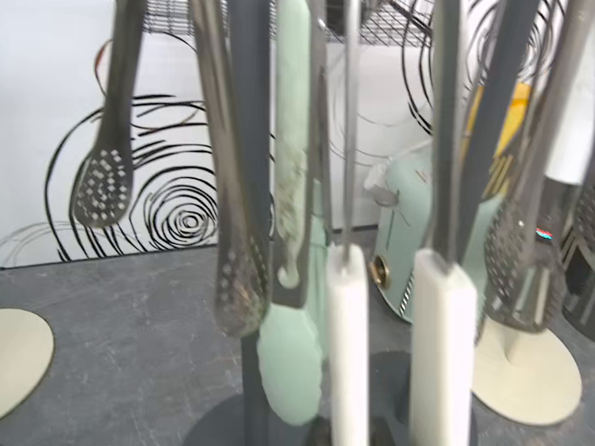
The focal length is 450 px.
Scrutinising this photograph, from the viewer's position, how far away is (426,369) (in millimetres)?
77

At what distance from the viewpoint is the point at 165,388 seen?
46.9cm

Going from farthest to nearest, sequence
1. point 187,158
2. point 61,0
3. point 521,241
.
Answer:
point 187,158
point 61,0
point 521,241

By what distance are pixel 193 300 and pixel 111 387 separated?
0.393 feet

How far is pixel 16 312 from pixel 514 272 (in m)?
0.519

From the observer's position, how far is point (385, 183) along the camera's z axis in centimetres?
52.2

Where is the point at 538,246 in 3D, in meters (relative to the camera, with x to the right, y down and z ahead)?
(0.141, 0.013, 0.247)

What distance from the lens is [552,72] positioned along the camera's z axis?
19.8cm

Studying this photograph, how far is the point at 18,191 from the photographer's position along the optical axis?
1.880ft

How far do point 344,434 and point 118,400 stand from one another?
43.8cm

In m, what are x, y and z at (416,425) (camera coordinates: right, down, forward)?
(0.022, 0.035, 0.083)

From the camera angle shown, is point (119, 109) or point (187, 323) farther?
point (187, 323)

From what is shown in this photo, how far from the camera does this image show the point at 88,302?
0.552 m

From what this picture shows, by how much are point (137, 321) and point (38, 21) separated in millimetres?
313

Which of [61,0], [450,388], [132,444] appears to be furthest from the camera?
[61,0]

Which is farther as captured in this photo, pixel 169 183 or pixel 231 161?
pixel 169 183

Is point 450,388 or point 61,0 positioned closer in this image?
point 450,388

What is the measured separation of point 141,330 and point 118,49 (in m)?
0.391

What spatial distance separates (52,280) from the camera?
0.575 metres

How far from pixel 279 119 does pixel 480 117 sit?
145 millimetres

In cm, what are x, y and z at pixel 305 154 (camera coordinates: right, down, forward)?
(0.4, -2.7, 18.8)

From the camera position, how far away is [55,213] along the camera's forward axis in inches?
23.51

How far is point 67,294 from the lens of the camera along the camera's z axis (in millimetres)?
561
